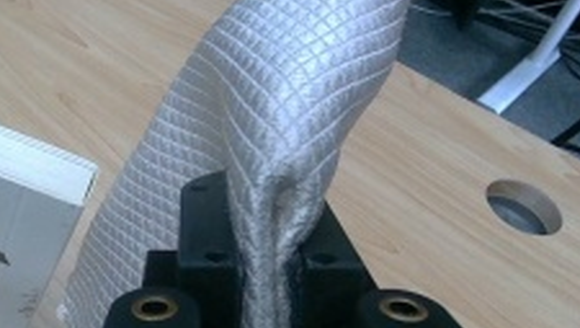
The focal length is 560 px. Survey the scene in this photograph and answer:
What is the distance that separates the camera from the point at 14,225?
6.26 inches

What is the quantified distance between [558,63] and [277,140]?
1976 mm

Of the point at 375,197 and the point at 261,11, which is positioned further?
the point at 375,197

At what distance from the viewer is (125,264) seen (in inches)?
5.28

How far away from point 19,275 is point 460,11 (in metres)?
1.680

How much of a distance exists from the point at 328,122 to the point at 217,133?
0.024 metres

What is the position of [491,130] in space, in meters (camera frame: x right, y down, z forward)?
(0.149, -0.025, 0.460)

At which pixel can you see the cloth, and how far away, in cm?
(290, 107), 8.7 cm

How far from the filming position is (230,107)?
0.310 ft

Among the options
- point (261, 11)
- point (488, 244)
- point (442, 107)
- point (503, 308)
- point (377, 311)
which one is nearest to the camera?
point (377, 311)

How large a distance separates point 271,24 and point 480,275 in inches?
11.43

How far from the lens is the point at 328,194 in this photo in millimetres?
366

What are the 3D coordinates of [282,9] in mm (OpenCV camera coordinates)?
(-2, -26, 96)

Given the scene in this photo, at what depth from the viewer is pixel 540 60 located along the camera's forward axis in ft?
5.846

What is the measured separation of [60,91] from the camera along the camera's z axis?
1.241 feet

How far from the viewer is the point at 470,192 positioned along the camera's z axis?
40.2cm

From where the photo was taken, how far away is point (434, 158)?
1.375 ft

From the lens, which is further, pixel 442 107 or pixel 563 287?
pixel 442 107
